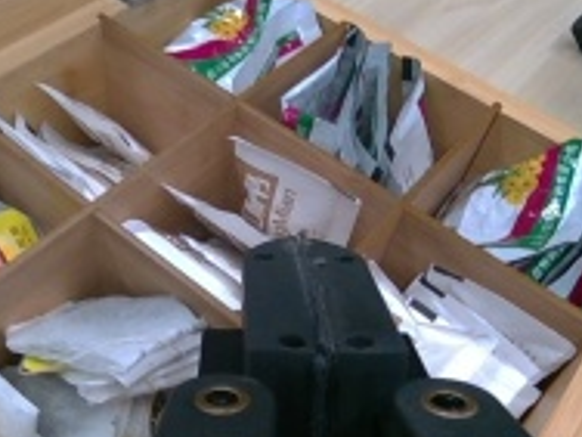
- Measure the straight-line distance from pixel (168, 125) to pixel (373, 88). [centimetres]
= 8.1
- I'm trying to figure out how much farther back pixel (413, 150) is than pixel (366, 295). Any idea? [centimetres]
= 16.5
- How far away does pixel (66, 277) sit from the point where this was shot? [centimetres]
= 20.4
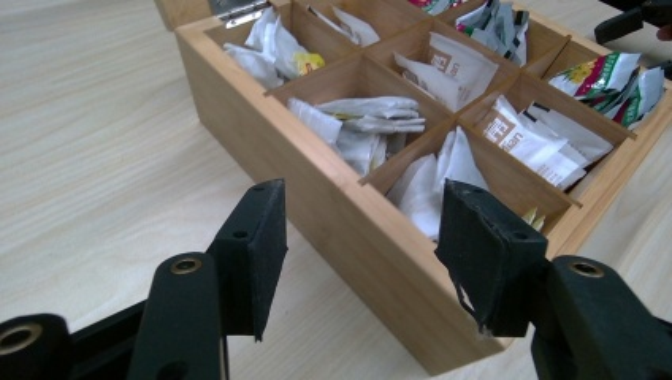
- Measure the straight-line distance from pixel (435, 342) to pixel (368, 148). [centimetres]
= 9.9
- How far away does pixel (76, 244) sit from the point where this was shot? [centimetres]
= 19.8
